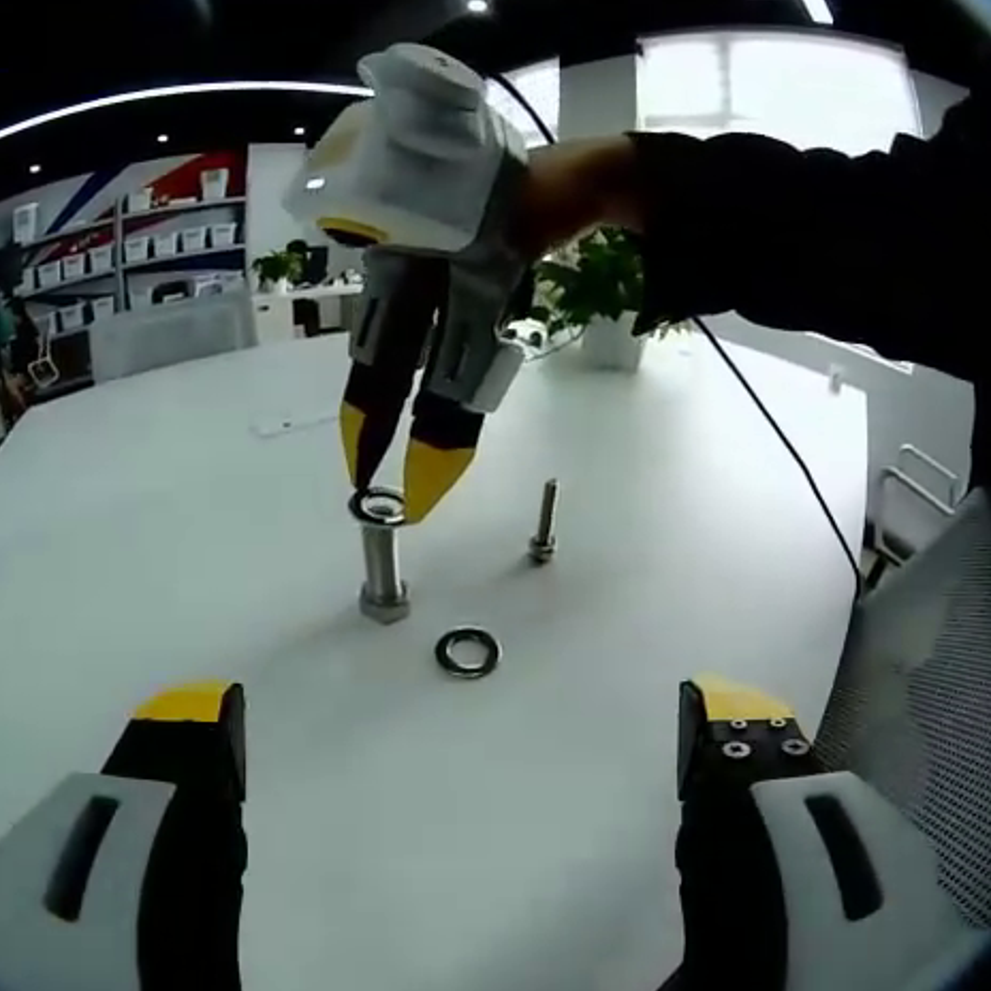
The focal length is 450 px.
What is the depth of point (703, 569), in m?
0.306
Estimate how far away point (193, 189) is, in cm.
328.6
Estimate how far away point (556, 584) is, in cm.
29.2
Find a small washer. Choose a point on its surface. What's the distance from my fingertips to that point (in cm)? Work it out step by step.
Where the fingertips would meet: pixel (461, 703), depth ~ 11.6 cm
Small washer: pixel (468, 633), depth ~ 25.0 cm
Forward = object depth - fingertip depth = 25.0 - 11.6 = 13.4 cm
Right of the fingertips ~ 0.8 cm
Down from the fingertips ~ 2.3 cm
Total distance = sqrt(forward**2 + right**2 + down**2) = sqrt(13.4**2 + 0.8**2 + 2.3**2) = 13.6 cm
